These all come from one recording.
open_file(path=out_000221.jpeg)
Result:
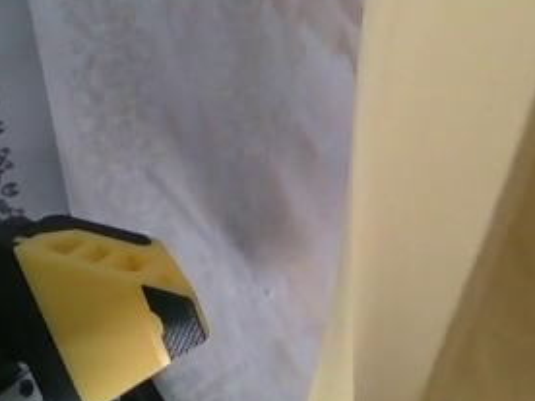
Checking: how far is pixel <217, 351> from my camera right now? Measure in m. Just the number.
0.339
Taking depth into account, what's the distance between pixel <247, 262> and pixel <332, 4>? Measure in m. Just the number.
0.122
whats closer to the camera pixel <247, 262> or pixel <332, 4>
pixel <332, 4>
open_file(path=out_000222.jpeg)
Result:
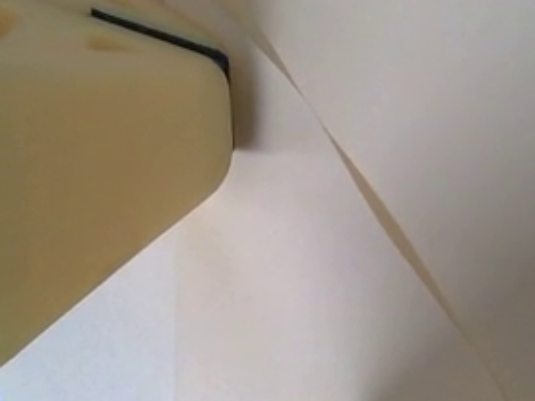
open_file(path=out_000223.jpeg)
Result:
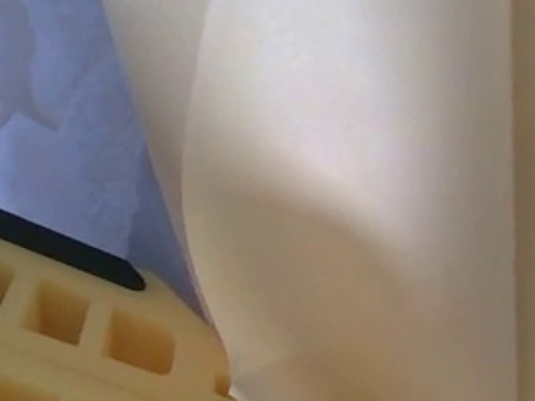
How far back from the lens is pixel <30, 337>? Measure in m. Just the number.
0.101
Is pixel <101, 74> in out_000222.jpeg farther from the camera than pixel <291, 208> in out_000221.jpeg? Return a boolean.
false
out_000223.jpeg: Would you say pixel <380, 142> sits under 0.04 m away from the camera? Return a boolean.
false
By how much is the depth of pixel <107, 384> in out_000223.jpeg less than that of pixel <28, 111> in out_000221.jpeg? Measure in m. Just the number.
0.591
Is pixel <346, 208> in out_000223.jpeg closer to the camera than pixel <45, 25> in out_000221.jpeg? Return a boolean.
true
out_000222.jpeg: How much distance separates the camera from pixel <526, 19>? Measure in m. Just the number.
0.068
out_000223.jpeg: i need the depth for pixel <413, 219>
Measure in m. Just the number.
0.086
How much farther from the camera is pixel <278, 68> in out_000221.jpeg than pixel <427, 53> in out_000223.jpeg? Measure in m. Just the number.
0.126
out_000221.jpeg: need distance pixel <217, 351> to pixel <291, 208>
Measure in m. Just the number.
0.138
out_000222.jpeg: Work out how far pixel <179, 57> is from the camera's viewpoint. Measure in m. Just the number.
0.085
